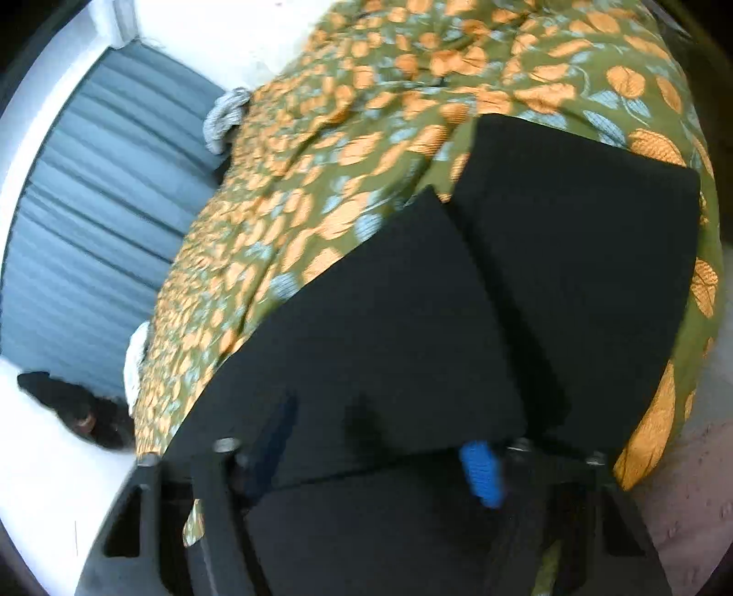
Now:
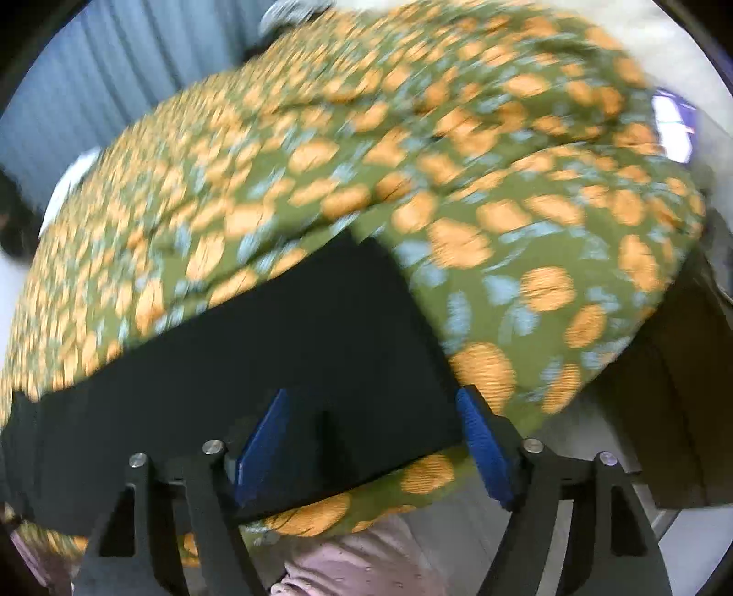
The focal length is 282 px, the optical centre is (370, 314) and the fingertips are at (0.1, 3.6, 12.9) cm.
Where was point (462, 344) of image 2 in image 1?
[627, 138]
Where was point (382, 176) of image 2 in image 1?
[437, 112]
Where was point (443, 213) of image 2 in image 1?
[510, 92]
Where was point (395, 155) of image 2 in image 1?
[429, 102]
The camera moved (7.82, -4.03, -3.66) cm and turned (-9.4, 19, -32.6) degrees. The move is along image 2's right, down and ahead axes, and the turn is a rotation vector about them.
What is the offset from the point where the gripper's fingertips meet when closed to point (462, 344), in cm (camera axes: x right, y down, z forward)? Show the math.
Same point in image 1: (627, 138)
Lens distortion: noticeable, but triangulation still works here
Corrected for the turn = (627, 138) rotated by (9.4, -19, 32.6) degrees = (556, 243)
Disparity in y = 243 - 344 = -101 px
Pixels from centre = 243 - 314 = -71 px
Depth = (focal length · move down - pixels from centre · move ahead) / disparity = (282 · (-4.03) - (-71) · (-3.66)) / (-101) = (-1136.46 - 259.86) / (-101) = -1396.32 / (-101) = 13.8 cm
Right of the camera ≈ 4.7 cm
Down from the camera ≈ 1.6 cm
Offset = (right, down, depth) - fingertips = (4.7, 1.6, 13.8) - (0.1, 3.6, 12.9) = (4.6, -2.0, 0.9) cm
Between the fingers? maybe
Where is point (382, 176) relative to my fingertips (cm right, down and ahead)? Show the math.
Same point in image 1: (437, 112)
Lens distortion: too large to triangulate
Depth by eye ≈ 21.8 cm
Right of the camera ≈ 1.0 cm
Down from the camera ≈ -11.7 cm
Offset = (right, down, depth) - fingertips = (1.0, -11.7, 21.8) - (0.1, 3.6, 12.9) = (0.9, -15.3, 8.9) cm
Between the fingers? no
